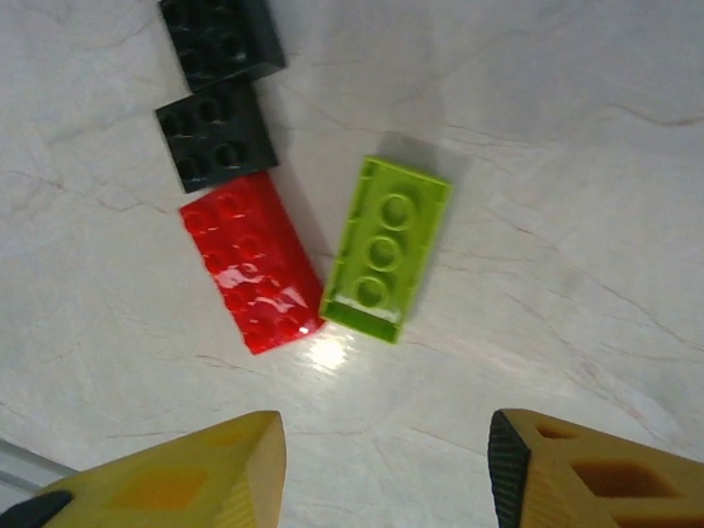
### A hand sweeping in sideways from the left side of the frame would come level with which one first, the loose green brick near (386, 248) or the loose red brick near (250, 260)?
The loose red brick.

### Seen from the reverse side of a transparent slide of this photo, which side of the loose green brick near (386, 248) is the loose red brick near (250, 260) on: right or left?
Right.

